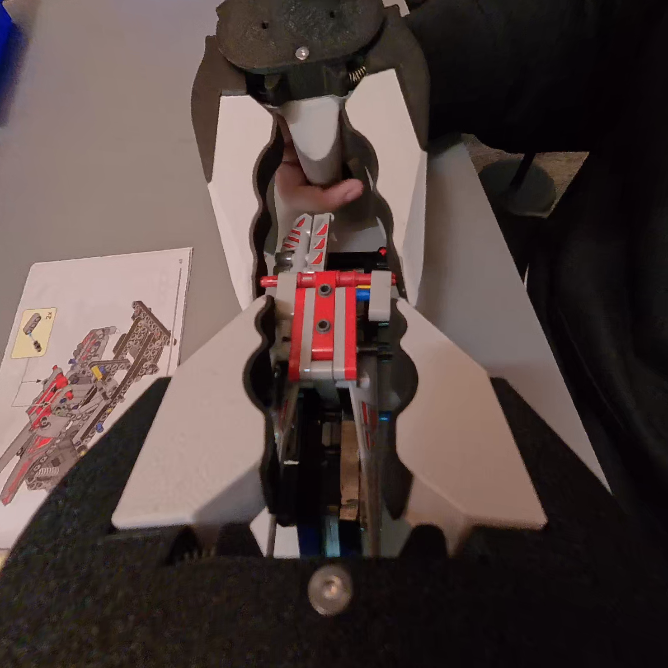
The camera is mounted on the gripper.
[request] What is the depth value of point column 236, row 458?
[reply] It's 7.2 cm away.
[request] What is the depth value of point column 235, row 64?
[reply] It's 16.0 cm away.
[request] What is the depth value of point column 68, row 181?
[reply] It's 31.3 cm away.
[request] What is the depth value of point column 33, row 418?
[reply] It's 22.7 cm away.
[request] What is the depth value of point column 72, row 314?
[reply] It's 26.0 cm away.
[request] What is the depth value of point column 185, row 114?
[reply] It's 33.1 cm away.
